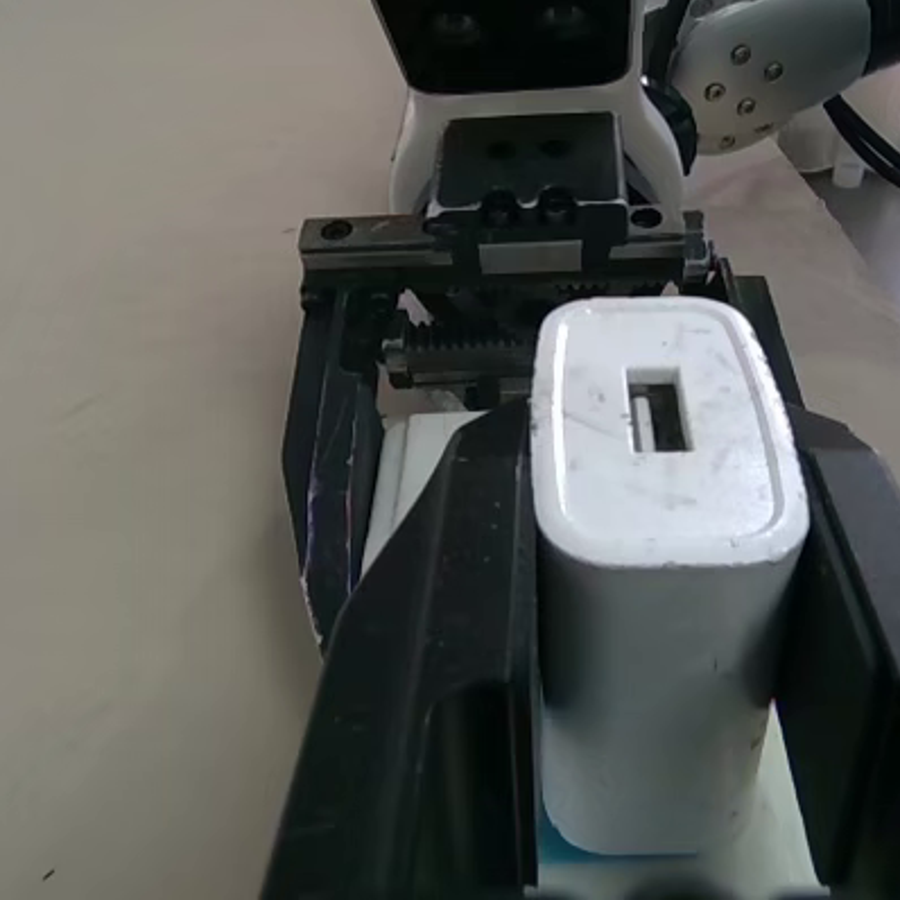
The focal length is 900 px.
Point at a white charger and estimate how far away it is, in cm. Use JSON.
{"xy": [663, 564], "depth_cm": 6.8}
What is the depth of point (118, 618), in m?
0.166
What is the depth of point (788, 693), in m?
0.077
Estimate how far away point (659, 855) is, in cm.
9.4
